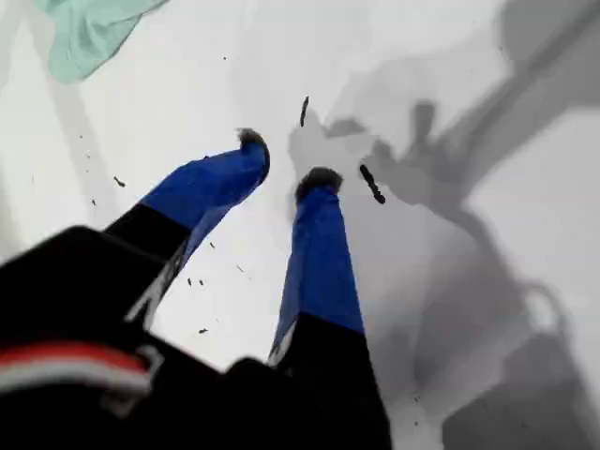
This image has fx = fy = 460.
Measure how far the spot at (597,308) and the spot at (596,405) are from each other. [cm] 3.1 cm
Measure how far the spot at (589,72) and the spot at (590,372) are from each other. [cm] 8.5 cm
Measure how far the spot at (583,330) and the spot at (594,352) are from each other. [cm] 0.7 cm
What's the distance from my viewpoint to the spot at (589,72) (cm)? 11.7 cm
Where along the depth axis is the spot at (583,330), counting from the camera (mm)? 134 mm
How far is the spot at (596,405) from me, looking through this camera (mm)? 137 mm
